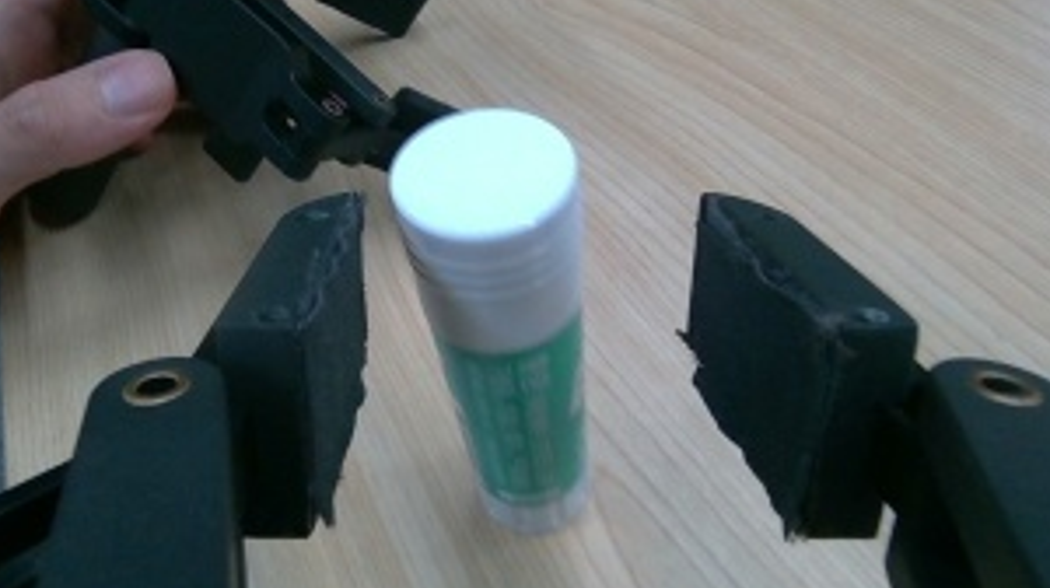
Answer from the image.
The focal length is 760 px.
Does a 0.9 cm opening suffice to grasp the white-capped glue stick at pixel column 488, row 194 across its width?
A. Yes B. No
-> B
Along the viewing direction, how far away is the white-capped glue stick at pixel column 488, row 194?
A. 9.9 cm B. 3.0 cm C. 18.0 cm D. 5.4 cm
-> A
